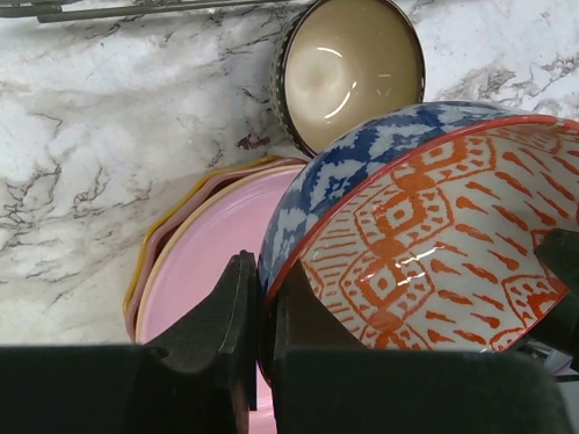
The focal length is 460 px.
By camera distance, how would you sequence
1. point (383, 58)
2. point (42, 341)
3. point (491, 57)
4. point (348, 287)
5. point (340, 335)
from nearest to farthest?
point (340, 335)
point (348, 287)
point (42, 341)
point (383, 58)
point (491, 57)

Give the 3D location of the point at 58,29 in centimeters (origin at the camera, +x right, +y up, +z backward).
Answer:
(-13.1, 10.7, -25.5)

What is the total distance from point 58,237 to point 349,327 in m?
0.199

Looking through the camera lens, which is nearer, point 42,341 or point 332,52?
point 42,341

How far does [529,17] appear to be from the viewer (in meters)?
0.434

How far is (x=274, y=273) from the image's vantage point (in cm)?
10.8

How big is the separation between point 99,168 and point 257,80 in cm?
12.2

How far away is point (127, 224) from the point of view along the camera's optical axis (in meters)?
0.299

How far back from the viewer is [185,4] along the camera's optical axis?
278mm

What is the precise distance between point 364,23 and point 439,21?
4.66 inches

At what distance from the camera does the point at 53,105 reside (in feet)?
0.862

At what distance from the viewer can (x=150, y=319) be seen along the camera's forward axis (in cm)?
25.0

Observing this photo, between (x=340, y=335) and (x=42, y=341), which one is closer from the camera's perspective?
(x=340, y=335)

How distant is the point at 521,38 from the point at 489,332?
0.371m

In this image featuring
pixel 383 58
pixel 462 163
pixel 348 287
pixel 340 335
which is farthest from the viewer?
pixel 383 58

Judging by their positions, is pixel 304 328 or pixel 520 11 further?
pixel 520 11

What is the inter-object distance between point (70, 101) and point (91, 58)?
0.093 ft

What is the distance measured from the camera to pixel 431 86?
395mm

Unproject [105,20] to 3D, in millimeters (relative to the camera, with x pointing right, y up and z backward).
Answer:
(-109, 116, -265)

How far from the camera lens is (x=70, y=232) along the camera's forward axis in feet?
0.931

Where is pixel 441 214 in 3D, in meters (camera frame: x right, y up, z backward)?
(0.059, 0.001, -0.176)

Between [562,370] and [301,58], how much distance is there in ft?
1.777

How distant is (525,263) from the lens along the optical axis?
16.8 cm
